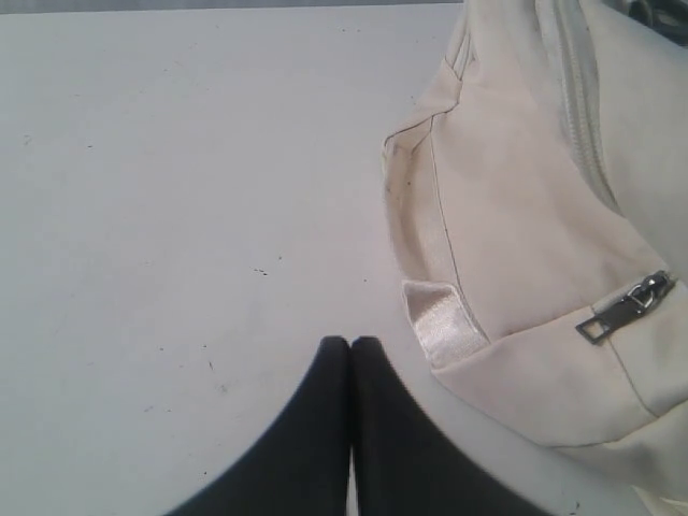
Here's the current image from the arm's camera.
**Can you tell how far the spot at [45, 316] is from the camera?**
The depth is 27.7 cm.

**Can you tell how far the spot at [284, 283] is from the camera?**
The depth is 29.6 cm.

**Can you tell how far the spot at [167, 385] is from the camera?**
The depth is 24.7 cm.

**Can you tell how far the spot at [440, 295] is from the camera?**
The depth is 25.3 cm.

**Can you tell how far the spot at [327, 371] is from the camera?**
The depth is 9.7 cm.

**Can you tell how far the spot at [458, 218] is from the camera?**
The depth is 27.4 cm.

